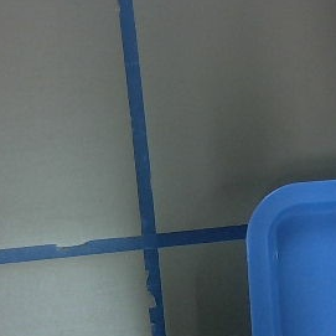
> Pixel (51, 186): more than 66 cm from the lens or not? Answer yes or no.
no
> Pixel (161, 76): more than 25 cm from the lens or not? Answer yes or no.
yes
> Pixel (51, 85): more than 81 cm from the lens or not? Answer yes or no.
no
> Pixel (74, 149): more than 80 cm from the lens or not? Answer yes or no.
no
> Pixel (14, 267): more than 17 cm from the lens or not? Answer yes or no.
yes
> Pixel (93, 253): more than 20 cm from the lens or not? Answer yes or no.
yes
